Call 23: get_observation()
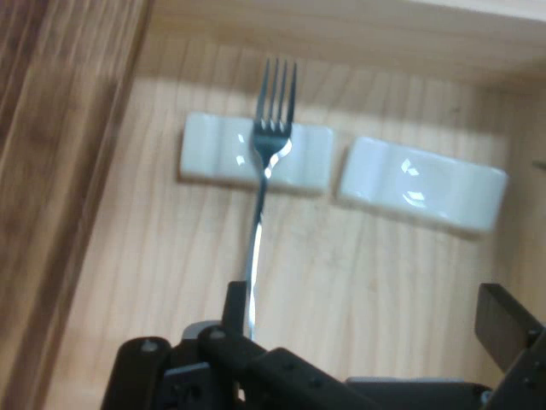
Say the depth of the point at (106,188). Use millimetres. 375 mm
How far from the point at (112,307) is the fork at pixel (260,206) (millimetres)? 125 mm
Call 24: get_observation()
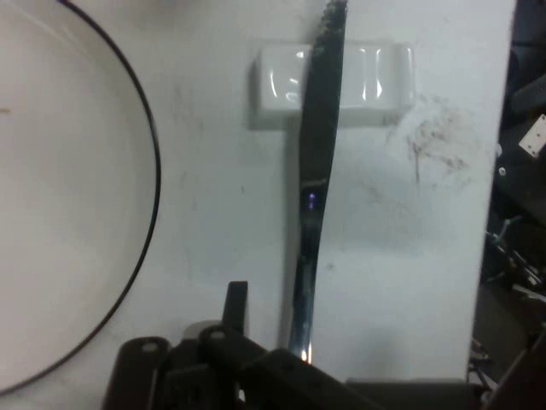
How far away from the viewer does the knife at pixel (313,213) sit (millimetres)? 244 mm
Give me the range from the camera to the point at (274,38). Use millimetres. 255 mm
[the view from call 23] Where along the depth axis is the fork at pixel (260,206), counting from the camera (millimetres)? 366 mm
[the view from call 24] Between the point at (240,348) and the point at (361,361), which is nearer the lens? the point at (240,348)
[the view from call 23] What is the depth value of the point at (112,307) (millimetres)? 361 mm
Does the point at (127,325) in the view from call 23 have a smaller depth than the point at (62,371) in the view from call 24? nope
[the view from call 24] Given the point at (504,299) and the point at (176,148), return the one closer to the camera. the point at (176,148)
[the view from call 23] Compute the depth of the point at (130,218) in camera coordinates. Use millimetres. 370 mm
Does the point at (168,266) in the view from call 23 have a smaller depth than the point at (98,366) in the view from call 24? nope
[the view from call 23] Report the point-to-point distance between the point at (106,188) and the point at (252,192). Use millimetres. 106 mm
